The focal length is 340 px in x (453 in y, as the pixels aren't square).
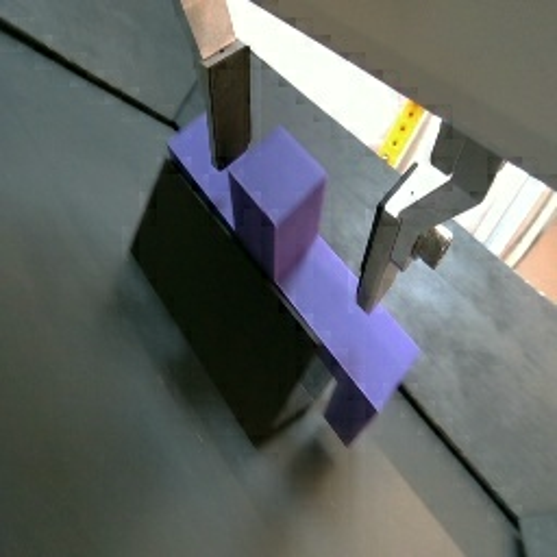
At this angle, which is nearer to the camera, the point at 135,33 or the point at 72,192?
the point at 72,192

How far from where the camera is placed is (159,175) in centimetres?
19.4

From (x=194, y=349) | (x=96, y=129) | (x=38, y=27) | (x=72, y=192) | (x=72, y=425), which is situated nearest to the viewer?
(x=72, y=425)

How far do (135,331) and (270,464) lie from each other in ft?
0.256

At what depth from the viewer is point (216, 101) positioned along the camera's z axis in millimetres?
140

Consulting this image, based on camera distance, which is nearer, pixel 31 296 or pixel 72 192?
pixel 31 296

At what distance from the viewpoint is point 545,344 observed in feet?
1.201

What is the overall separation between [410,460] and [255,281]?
17.4 centimetres

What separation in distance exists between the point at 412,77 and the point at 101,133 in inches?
12.44

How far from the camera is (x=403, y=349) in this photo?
0.497ft

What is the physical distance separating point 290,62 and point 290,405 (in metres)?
0.547

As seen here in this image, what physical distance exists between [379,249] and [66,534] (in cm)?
11.2

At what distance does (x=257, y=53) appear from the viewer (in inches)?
24.53

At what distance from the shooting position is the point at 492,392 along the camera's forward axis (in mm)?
342

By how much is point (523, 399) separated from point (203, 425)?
345 mm

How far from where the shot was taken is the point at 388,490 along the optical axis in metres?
0.204

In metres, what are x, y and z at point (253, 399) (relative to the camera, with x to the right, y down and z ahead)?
(-0.009, 0.042, 0.161)

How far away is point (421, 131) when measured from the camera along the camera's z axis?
52.5 centimetres

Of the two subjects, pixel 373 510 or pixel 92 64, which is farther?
pixel 92 64

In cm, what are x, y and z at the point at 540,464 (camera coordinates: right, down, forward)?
(24.9, 12.8, 31.3)

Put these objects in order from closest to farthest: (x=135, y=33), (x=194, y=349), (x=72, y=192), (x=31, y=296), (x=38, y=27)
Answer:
1. (x=31, y=296)
2. (x=194, y=349)
3. (x=72, y=192)
4. (x=38, y=27)
5. (x=135, y=33)

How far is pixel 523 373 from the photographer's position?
1.153 feet

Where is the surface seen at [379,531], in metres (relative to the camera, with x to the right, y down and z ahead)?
(0.055, 0.096, 0.172)
